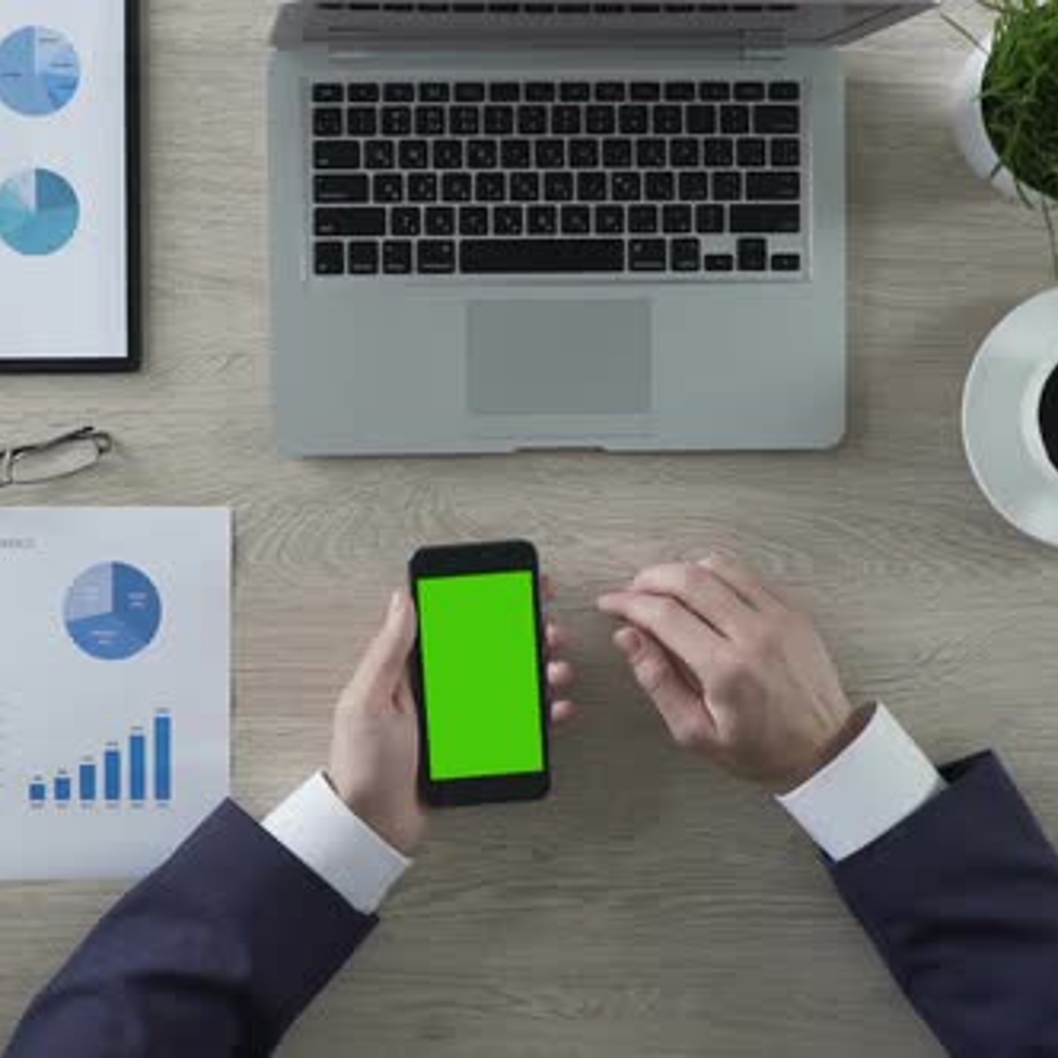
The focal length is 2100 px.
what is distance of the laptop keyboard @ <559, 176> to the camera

About 1.154m from the camera.

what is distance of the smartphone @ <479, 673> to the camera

About 1.141m from the camera.

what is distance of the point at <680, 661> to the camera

About 1.156m from the camera.

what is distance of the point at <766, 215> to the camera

About 1.159m from the camera.

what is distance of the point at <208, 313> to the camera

About 1.175m from the camera.

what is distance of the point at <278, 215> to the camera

About 1.159m from the camera.

